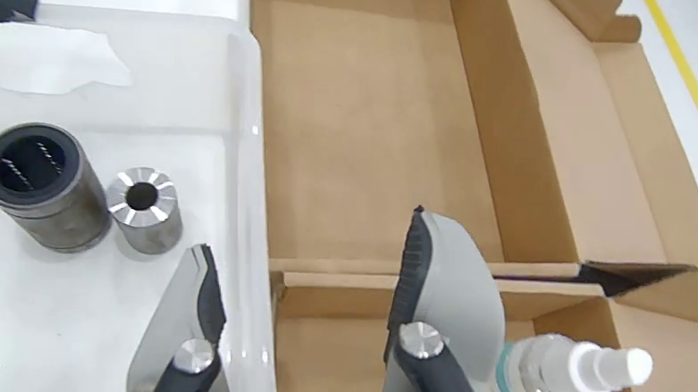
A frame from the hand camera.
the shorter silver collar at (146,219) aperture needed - 4 centimetres
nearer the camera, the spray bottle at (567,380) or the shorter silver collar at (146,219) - the spray bottle
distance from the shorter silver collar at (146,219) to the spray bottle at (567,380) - 24 centimetres
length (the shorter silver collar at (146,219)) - 6 centimetres
